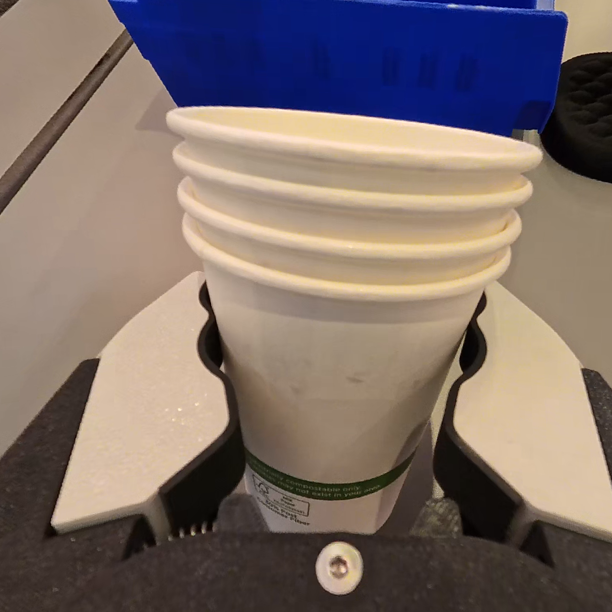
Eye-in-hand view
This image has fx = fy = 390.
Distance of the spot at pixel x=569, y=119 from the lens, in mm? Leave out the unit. 256
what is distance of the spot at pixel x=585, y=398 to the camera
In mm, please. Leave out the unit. 74
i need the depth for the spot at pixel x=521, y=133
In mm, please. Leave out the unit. 279
